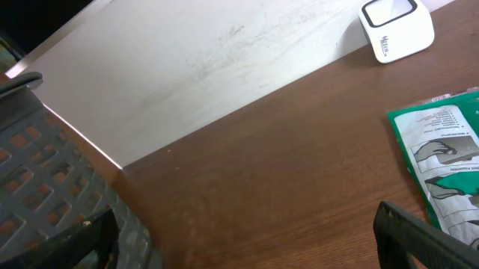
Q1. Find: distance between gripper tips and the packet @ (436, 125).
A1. 0.277 m

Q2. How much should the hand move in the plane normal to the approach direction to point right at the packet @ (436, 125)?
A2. right by 0.215 m, down by 0.035 m

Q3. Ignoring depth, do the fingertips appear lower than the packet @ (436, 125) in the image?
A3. yes

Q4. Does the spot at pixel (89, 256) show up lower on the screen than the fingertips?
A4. yes

